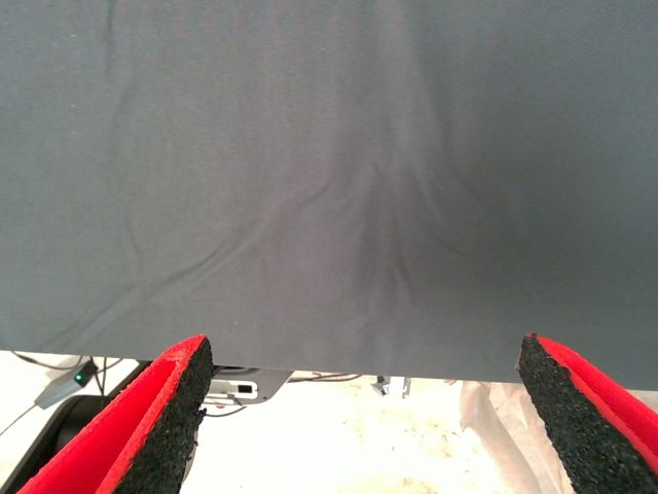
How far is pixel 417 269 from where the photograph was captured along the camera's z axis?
9.67 inches

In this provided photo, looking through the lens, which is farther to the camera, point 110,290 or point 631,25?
point 110,290

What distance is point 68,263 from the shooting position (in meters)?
0.25

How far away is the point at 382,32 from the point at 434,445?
6.040 feet

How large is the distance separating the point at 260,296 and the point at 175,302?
56 millimetres

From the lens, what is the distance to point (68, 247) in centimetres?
24.2

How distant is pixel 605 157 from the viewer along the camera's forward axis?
21.2cm

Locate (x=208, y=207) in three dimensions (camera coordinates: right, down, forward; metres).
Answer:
(-0.072, -0.027, 0.231)

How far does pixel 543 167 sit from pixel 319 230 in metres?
0.13

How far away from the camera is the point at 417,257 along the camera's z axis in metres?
0.24

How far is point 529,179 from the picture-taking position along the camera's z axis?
0.22 metres

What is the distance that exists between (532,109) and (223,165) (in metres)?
0.17

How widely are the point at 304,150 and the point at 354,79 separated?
0.04 m

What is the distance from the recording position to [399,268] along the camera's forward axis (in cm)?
24.6

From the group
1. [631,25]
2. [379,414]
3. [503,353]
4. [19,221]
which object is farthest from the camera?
[379,414]

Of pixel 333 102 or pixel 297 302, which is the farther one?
pixel 297 302

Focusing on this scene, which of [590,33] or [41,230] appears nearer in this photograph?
[590,33]

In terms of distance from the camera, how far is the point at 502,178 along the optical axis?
21.9cm

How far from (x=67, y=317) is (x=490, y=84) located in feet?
0.97

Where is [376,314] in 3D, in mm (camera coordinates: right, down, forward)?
(30, 39, 260)

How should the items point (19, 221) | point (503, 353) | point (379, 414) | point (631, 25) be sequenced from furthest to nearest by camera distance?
1. point (379, 414)
2. point (503, 353)
3. point (19, 221)
4. point (631, 25)

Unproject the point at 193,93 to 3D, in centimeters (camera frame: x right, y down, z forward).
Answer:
(-7.1, -8.3, 20.3)

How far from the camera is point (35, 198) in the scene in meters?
0.23
